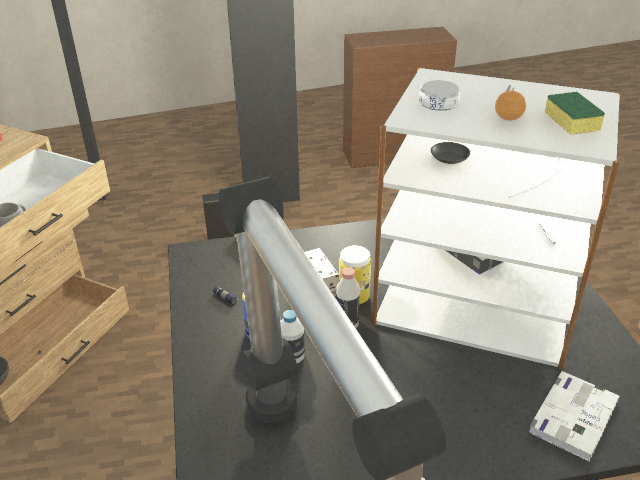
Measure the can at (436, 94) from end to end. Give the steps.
True span: about 8.1 cm
Edges: (420, 93), (459, 97)
Span in pixels = sqrt((459 - 420)^2 + (97 - 93)^2) = 39 px
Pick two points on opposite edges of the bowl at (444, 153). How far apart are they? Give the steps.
True span: about 8.6 cm
Edges: (431, 153), (470, 153)
Span in pixels = 470 - 431 = 39 px
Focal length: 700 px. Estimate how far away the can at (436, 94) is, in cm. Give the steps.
Distance = focal length * true span / span in pixels = 700 * 8.1 / 39 = 145.4 cm
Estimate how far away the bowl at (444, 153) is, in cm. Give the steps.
Distance = focal length * true span / span in pixels = 700 * 8.6 / 39 = 154.4 cm
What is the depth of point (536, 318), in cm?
173.5
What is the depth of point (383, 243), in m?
2.013
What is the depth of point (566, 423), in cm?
146.0
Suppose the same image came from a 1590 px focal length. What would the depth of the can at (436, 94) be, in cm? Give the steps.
Distance = focal length * true span / span in pixels = 1590 * 8.1 / 39 = 330.2 cm
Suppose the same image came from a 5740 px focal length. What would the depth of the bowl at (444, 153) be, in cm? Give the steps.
Distance = focal length * true span / span in pixels = 5740 * 8.6 / 39 = 1265.7 cm
